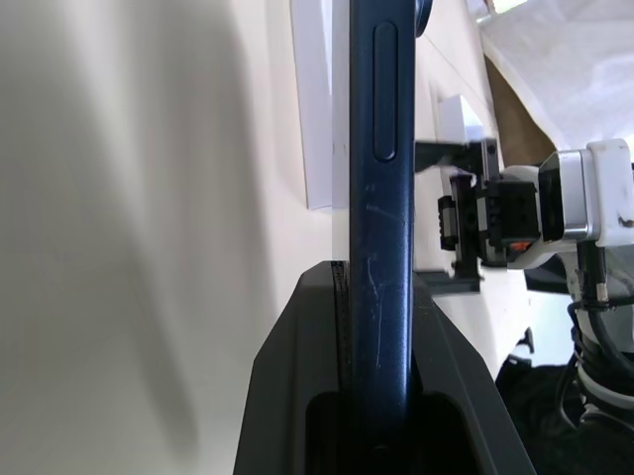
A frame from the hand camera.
Q1. What's the camera depth reading for the point at <171, 334>? Answer in centimeters.
A1. 11.8 cm

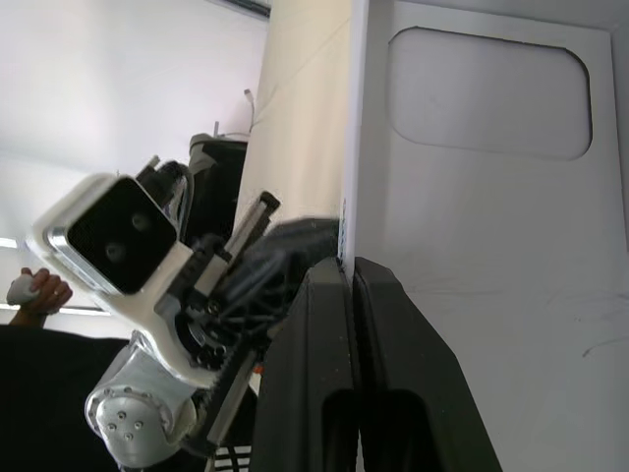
Q2. What's the camera depth reading for the point at <428, 353>? Answer in centimeters.
A2. 6.3 cm

